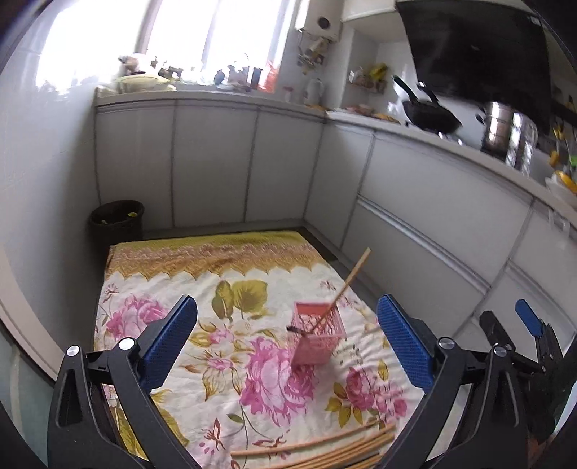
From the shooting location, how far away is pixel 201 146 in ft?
3.039

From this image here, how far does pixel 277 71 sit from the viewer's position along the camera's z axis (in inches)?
52.20

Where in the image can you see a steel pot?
(505, 134)

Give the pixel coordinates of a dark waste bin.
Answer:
(117, 220)

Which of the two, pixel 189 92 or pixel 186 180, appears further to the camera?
pixel 186 180

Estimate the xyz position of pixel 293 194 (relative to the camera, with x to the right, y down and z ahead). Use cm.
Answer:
(2.6, -24.8, 132.0)

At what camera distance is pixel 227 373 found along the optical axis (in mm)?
310

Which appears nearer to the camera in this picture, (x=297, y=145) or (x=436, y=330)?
(x=436, y=330)

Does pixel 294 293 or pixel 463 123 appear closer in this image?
pixel 294 293

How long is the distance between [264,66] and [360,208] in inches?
52.01

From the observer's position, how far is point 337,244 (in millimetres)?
1192

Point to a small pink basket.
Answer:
[316, 334]

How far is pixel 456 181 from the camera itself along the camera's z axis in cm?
58.3

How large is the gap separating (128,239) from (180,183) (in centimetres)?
38.8

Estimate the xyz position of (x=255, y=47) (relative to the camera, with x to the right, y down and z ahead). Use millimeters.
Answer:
(-256, -1440, 1231)

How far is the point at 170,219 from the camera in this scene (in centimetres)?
102.8

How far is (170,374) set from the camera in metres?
0.276

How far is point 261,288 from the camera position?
51.0cm

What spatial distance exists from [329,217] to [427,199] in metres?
0.597

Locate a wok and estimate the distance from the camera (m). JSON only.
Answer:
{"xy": [429, 115], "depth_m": 0.757}

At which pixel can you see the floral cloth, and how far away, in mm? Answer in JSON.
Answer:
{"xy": [180, 281], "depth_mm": 461}

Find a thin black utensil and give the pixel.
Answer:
(296, 330)

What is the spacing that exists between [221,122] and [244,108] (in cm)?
13.2
